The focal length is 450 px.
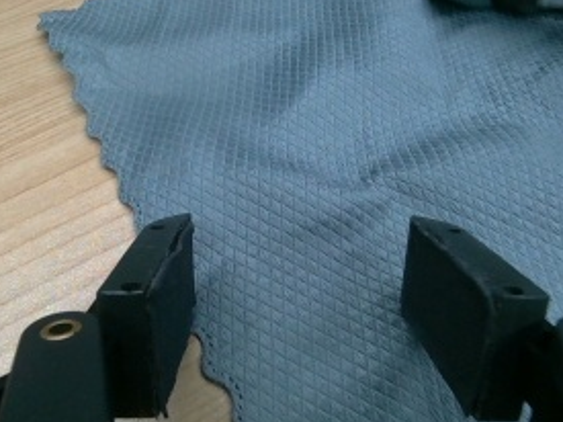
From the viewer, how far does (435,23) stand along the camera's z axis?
0.168m

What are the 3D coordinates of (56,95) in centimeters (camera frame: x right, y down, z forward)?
(-7.4, -3.8, 14.3)

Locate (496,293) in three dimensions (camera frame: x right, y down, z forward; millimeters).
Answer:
(32, 12, 67)

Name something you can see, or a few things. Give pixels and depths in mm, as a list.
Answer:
- grey microfibre cloth [394,142]: 127 mm

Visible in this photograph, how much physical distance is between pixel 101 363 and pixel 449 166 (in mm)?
97

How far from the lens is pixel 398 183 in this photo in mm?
114

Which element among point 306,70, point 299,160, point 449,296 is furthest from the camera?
point 306,70

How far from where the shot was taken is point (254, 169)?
128 mm

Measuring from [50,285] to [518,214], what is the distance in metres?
0.116

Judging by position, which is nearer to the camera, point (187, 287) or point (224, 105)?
point (187, 287)

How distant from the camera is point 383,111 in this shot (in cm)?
14.4

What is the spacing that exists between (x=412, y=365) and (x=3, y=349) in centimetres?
9.1

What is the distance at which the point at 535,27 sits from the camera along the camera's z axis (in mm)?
168

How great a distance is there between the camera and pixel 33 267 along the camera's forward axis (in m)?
0.109

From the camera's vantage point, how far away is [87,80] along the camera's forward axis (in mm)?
147

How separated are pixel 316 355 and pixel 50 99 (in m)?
0.116

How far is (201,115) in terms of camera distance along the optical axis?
14.0 cm

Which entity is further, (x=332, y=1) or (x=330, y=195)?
(x=332, y=1)
